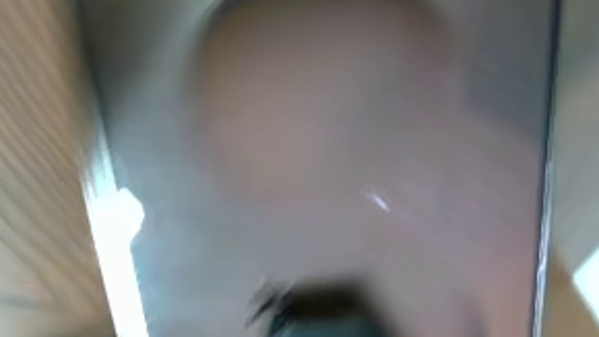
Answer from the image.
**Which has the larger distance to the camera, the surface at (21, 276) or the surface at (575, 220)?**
The surface at (575, 220)

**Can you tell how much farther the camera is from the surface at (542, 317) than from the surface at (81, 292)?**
Approx. 58.7 centimetres

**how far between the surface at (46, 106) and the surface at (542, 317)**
Approx. 89.4 centimetres

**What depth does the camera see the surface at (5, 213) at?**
Approx. 29.0 centimetres

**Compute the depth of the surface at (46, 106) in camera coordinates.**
Approx. 23.9 centimetres

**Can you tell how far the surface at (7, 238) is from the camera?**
Approx. 30.8 centimetres

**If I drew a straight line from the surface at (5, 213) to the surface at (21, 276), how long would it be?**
Approx. 7.0 centimetres

